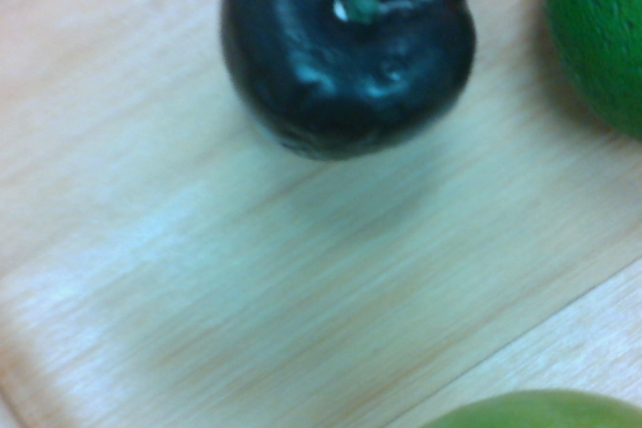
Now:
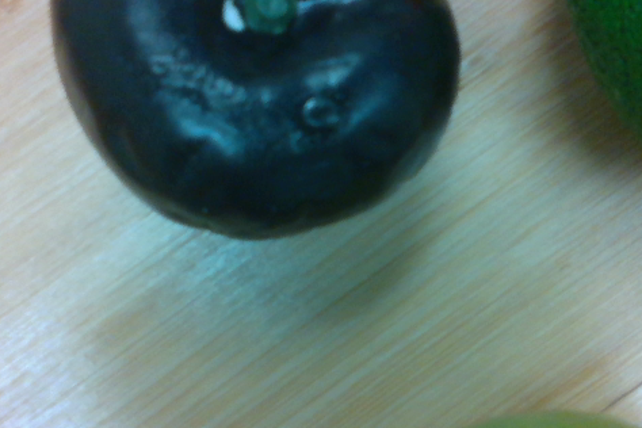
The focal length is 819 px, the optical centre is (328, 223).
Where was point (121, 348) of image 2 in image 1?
[217, 248]
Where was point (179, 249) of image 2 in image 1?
[261, 179]
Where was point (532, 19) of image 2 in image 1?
[517, 27]
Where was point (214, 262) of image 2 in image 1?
[285, 189]
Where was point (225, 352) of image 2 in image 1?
[291, 255]
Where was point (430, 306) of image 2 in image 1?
[439, 228]
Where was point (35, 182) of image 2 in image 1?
[163, 126]
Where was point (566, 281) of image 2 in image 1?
[538, 214]
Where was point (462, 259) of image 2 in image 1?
[463, 195]
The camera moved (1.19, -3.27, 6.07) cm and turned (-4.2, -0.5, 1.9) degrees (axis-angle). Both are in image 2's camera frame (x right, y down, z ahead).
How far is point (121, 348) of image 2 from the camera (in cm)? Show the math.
Same point in image 1: (217, 248)
Lens distortion: small
With the camera's turn undone = (217, 248) rotated by (4.2, 0.5, -1.9) degrees = (224, 191)
Shift in y = 191 - 348 = -157 px
Pixels from centre = 191 - 223 = -32 px
Depth = (focal length * move down - pixels from centre * move ahead) / shift = (819 * (-3.27) - (-32) * 6.07) / (-157) = (-2678.13 - (-194.24)) / (-157) = -2483.89 / (-157) = 15.8 cm
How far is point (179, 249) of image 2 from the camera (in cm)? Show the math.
Same point in image 1: (261, 179)
Lens distortion: small
With the camera's turn undone = (261, 179) rotated by (4.2, 0.5, -1.9) degrees = (265, 121)
Shift in y = 121 - 249 = -128 px
Pixels from centre = 121 - 223 = -102 px
Depth = (focal length * move down - pixels from centre * move ahead) / shift = (819 * (-3.27) - (-102) * 6.07) / (-128) = (-2678.13 - (-619.14)) / (-128) = -2058.99 / (-128) = 16.1 cm
